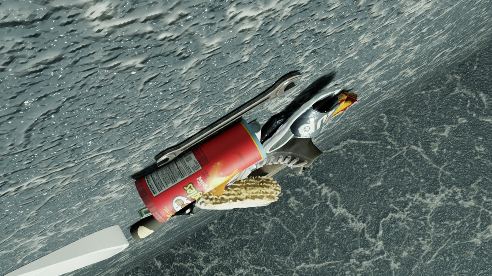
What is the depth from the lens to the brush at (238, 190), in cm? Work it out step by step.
Edge pixels: (197, 199), (281, 191)
Physical span across the view ≈ 23.6 cm
Apparent span = √((281 − 197)² + (199 − 191)²) = 84 px
Focal length ≈ 400 px
Depth = focal length × physical span / apparent span = 400 × 23.6 / 84 = 112.4 cm
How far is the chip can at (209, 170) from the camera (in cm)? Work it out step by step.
Edge pixels: (145, 204), (255, 135)
Physical span across the view ≈ 22.8 cm
Apparent span = √((255 − 145)² + (204 − 135)²) = 130 px
Depth = focal length × physical span / apparent span = 400 × 22.8 / 130 = 70.2 cm
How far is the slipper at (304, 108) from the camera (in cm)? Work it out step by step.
Edge pixels: (265, 152), (336, 85)
Physical span across the view ≈ 21.2 cm
Apparent span = √((336 − 265)² + (152 − 85)²) = 98 px
Depth = focal length × physical span / apparent span = 400 × 21.2 / 98 = 86.5 cm
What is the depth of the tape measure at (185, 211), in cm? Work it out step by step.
Edge pixels: (174, 213), (193, 213)
Physical span across the view ≈ 6.0 cm
Apparent span = 193 − 174 = 19 px
Depth = focal length × physical span / apparent span = 400 × 6.0 / 19 = 126.3 cm
